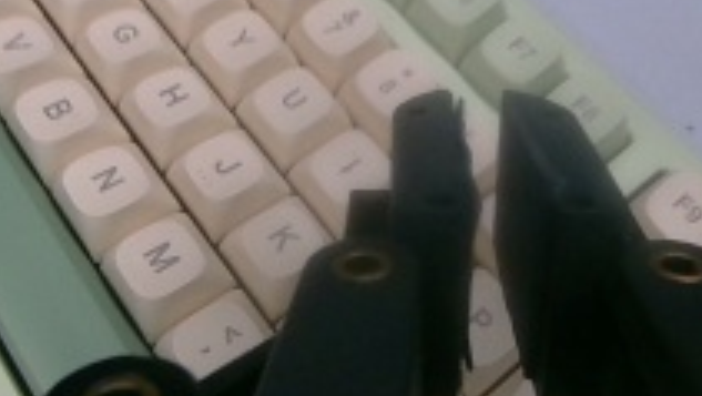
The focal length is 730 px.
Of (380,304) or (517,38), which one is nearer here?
(380,304)

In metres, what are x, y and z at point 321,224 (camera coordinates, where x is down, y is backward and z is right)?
(0.005, -0.136, -0.005)

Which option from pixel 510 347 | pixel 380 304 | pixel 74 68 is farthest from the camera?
pixel 74 68

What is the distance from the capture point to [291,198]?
0.14 m

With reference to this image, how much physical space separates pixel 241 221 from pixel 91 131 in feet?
0.11

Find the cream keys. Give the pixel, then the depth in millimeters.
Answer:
(287, 114), 146 millimeters

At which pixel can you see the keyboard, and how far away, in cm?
(131, 118), 14.7 cm

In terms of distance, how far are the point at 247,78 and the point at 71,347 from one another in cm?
6.0

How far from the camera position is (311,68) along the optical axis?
15.4cm

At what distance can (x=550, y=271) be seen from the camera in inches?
2.98

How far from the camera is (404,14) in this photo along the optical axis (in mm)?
164

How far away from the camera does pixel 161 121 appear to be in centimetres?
14.3

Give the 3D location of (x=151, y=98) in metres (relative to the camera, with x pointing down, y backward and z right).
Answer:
(-0.020, -0.145, -0.039)

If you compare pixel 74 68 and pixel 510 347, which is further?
pixel 74 68

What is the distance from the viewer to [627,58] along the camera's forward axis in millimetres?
205

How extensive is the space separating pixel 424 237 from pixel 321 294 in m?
0.01

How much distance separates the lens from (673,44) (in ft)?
0.69

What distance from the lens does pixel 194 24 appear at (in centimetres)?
15.7
